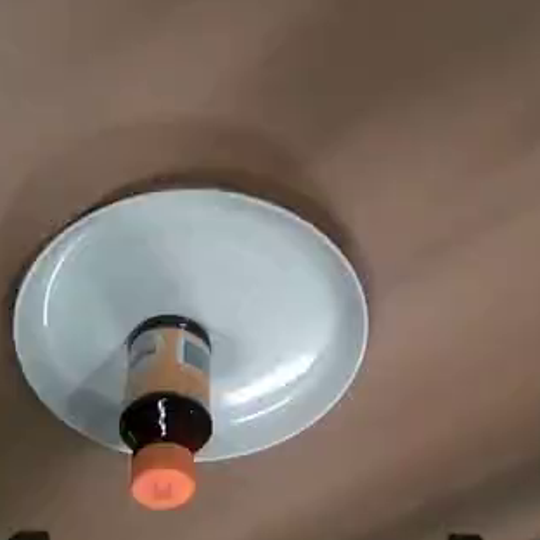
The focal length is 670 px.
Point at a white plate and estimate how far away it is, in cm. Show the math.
Location: (225, 260)
Edges: (14, 324), (366, 324)
Apparent size = 366 - 14 = 352 px
Real size ≈ 18.3 cm
Depth = focal length * real size / apparent size = 670 * 18.3 / 352 = 34.8 cm
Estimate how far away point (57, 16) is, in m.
0.266
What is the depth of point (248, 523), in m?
0.499
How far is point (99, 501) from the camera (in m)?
0.462
